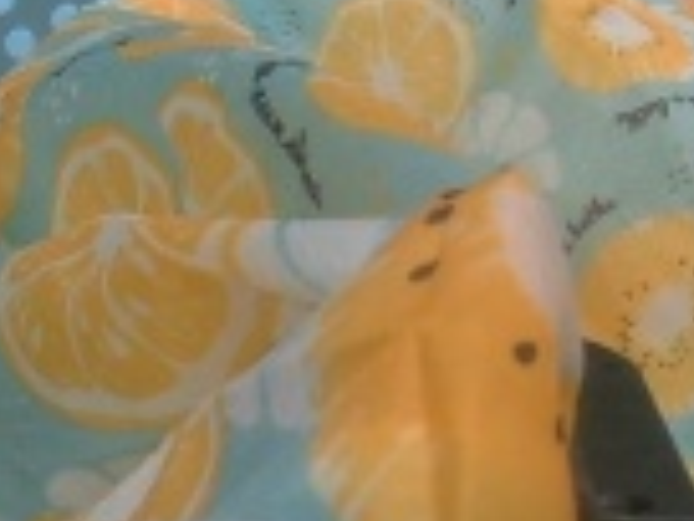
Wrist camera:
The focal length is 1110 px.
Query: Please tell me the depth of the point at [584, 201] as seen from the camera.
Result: 26.7 cm.
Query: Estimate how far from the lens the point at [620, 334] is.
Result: 25.0 cm.
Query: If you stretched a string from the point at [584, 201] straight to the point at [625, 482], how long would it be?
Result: 19.3 cm.
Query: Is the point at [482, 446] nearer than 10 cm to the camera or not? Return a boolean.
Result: True
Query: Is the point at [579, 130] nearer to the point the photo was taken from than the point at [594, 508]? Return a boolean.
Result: False
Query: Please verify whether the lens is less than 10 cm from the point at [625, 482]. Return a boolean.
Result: True
